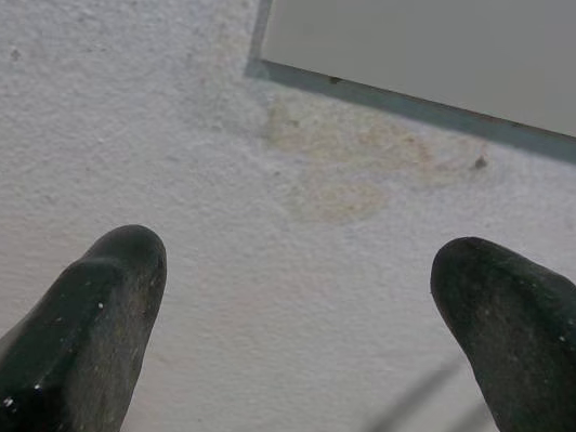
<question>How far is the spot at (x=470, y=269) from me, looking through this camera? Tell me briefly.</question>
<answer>Roughly 8.9 cm.</answer>
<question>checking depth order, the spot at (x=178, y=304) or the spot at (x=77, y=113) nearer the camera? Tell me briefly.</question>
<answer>Closer: the spot at (x=77, y=113)</answer>
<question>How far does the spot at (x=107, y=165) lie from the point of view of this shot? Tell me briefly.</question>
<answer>14.5 cm, roughly.</answer>
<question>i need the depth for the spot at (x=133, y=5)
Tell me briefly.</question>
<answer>The camera is 11.9 cm from the spot at (x=133, y=5).</answer>
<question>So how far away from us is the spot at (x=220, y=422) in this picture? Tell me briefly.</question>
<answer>I'd say 24.1 cm.</answer>
